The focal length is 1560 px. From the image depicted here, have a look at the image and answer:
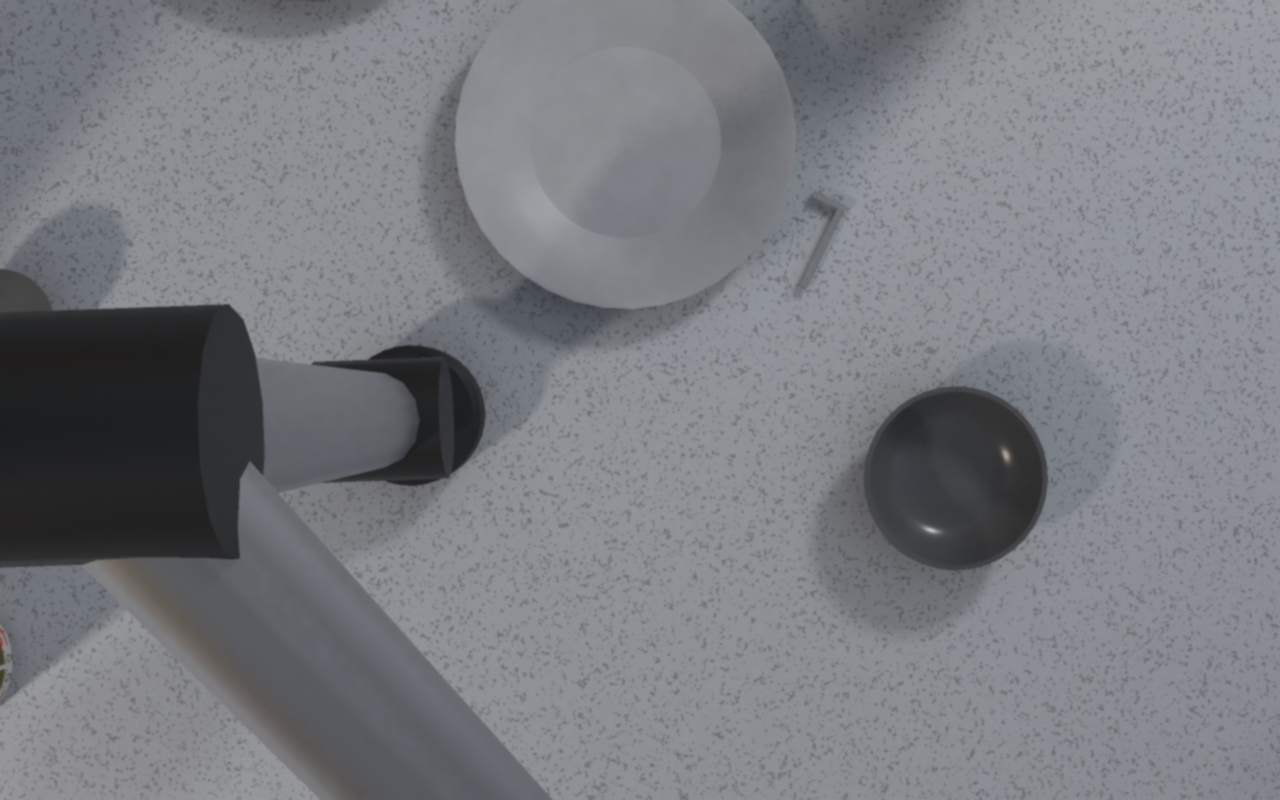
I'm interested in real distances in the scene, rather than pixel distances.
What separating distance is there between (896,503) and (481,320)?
267 mm

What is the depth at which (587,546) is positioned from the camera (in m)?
0.93

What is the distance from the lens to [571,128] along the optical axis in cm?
91.8

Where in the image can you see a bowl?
(955, 478)

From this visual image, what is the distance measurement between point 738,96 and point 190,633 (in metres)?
0.60

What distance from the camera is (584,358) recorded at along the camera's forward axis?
0.92m

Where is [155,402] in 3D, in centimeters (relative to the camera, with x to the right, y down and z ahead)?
(-10.8, 0.1, 34.8)

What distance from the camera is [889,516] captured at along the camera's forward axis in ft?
2.98

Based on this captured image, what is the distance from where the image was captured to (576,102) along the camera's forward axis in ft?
3.01

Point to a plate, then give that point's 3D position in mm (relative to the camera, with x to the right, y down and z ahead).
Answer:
[625, 145], at (-9, -149, 918)

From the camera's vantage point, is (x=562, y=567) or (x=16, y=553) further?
(x=562, y=567)

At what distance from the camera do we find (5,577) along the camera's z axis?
0.93m

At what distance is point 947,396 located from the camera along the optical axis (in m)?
0.90

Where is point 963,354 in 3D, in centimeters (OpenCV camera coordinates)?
(19.1, -2.7, 92.3)

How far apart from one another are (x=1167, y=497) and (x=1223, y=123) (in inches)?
8.77

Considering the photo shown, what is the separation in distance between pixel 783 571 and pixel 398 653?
53.3 cm

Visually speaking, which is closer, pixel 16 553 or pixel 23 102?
pixel 16 553

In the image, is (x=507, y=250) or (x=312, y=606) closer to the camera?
(x=312, y=606)

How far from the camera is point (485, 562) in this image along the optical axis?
3.034 feet
